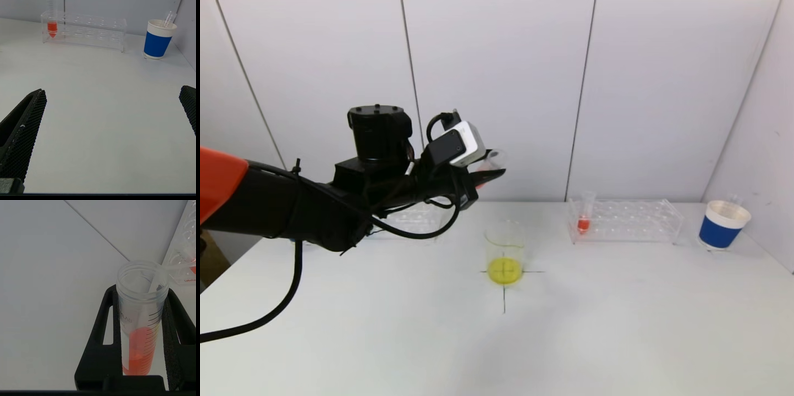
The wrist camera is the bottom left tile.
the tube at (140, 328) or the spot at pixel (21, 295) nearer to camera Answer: the tube at (140, 328)
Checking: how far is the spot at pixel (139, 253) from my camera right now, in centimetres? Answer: approx. 50.7 cm
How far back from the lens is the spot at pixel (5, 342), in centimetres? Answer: approx. 33.6 cm
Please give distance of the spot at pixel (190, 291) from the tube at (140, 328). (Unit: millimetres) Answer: approx. 339 mm
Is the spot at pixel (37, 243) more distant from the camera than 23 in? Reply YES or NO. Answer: NO
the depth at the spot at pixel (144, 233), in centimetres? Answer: approx. 51.3 cm
